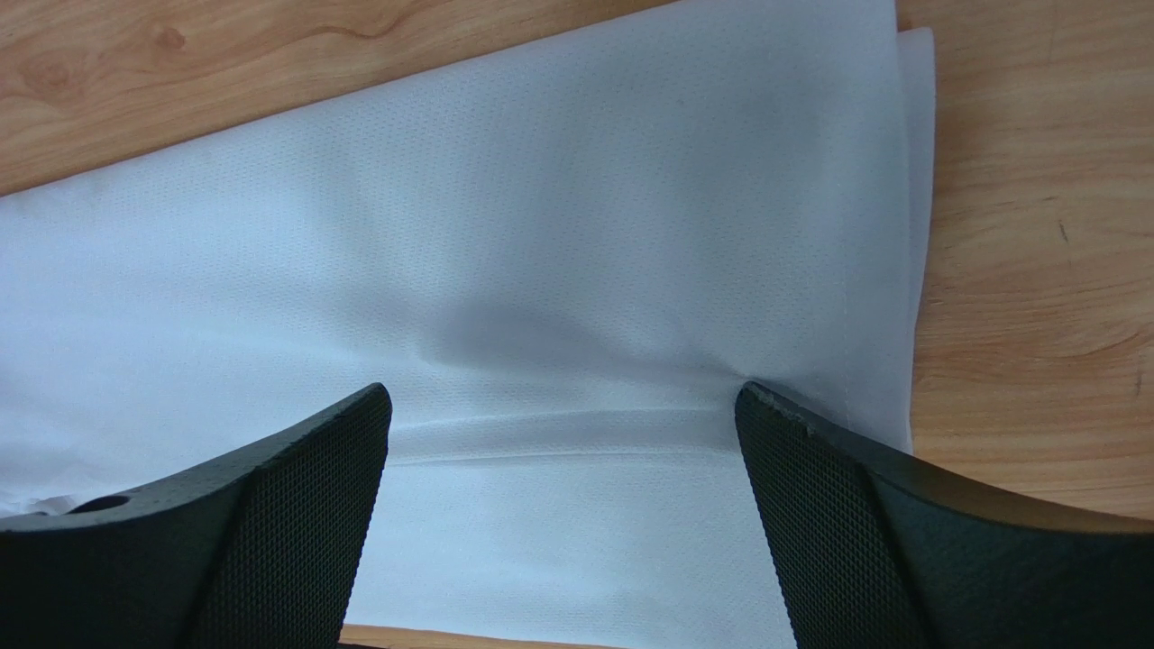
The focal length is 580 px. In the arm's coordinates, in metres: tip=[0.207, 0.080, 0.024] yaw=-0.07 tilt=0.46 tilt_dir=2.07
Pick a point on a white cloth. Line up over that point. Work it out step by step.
White cloth: pixel (590, 226)
Going straight down, the gripper lands at: (581, 360)
Gap right in the picture ≈ 0.002 m
Gap up in the picture ≈ 0.039 m
Picture right, in the arm's axes = (cos(yaw), sin(yaw)) = (cos(-0.07), sin(-0.07)) = (0.998, -0.070)
Picture up, in the arm's axes = (-sin(yaw), cos(yaw)) = (0.070, 0.998)
Move = gap right × picture right + gap up × picture up = 0.002 × (0.998, -0.070) + 0.039 × (0.070, 0.998) = (0.005, 0.039) m
Target = tip + move = (0.207, 0.080) + (0.005, 0.039) = (0.212, 0.119) m
Distance to move = √(0.005² + 0.039²) = 0.039 m
Lined up to begin with (within 0.02 m)? 0.039 ≥ 0.02, so no
